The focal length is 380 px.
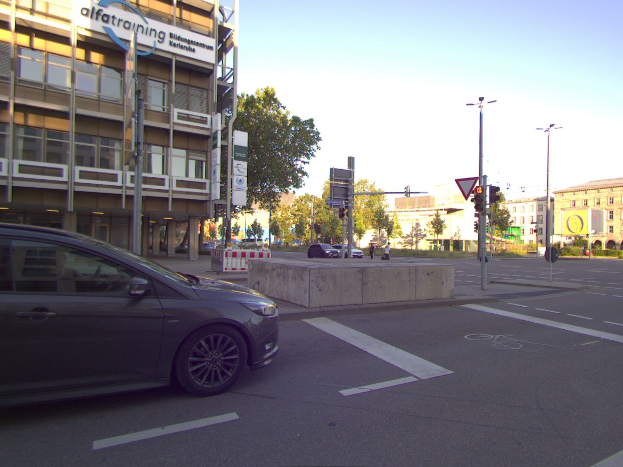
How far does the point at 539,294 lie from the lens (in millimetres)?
10397

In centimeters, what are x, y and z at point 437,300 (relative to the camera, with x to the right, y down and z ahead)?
(283, 143, 844)

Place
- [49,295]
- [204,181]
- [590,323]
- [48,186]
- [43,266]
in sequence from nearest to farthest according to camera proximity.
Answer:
[49,295] → [43,266] → [590,323] → [48,186] → [204,181]

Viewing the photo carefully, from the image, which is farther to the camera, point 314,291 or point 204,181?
point 204,181

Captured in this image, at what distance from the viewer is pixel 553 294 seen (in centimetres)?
1039

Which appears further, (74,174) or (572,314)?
(74,174)

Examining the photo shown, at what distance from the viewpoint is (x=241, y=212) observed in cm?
5189

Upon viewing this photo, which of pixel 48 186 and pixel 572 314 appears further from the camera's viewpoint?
pixel 48 186

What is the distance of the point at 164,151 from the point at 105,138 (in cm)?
338

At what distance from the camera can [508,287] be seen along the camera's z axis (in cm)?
1223

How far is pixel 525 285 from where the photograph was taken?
42.4 feet

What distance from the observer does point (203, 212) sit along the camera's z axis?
1066 inches

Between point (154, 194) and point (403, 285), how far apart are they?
1994cm

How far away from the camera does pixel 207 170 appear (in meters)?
25.9

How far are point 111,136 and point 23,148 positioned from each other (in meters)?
6.82

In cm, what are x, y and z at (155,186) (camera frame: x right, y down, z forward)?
(-929, -268, 2333)

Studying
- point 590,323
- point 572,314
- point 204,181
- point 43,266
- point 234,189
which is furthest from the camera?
point 234,189

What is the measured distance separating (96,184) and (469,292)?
69.5ft

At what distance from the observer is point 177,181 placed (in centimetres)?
2488

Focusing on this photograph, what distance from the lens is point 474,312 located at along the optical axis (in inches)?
303

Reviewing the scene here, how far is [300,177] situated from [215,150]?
37.7 ft

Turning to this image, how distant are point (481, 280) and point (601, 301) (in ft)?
18.6

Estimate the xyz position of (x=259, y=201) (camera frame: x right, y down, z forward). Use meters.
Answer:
(-6.81, -4.14, 51.28)
